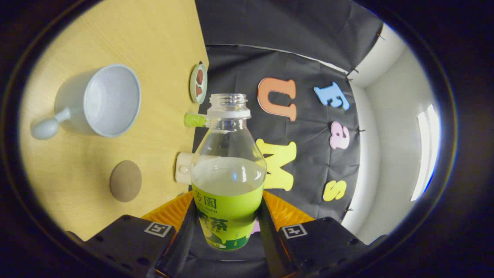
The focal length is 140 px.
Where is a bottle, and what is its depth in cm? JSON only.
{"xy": [229, 168], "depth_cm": 9.8}
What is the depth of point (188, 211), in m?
0.10
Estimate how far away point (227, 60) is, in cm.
83.0
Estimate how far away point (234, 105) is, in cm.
10.3
